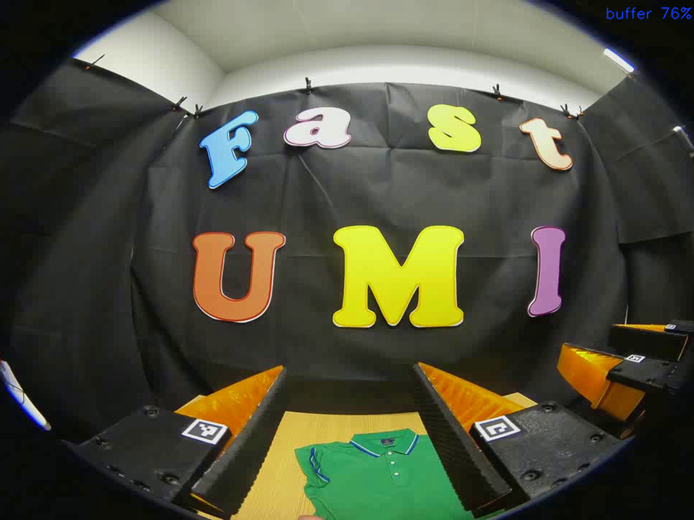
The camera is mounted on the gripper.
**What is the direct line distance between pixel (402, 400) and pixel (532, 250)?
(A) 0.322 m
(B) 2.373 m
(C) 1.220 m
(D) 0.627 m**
D

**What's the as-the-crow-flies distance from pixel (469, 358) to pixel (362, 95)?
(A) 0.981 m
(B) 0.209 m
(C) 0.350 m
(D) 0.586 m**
A

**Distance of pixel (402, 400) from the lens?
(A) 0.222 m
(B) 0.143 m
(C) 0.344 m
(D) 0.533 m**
D

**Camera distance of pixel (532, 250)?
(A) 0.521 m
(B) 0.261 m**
A

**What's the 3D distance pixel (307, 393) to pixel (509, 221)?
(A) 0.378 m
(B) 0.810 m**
B

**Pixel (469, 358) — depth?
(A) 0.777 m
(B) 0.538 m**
B

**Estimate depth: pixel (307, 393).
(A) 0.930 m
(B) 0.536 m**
B

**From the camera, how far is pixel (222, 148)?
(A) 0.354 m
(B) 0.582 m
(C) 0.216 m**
B

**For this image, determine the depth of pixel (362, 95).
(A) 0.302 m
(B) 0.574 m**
B

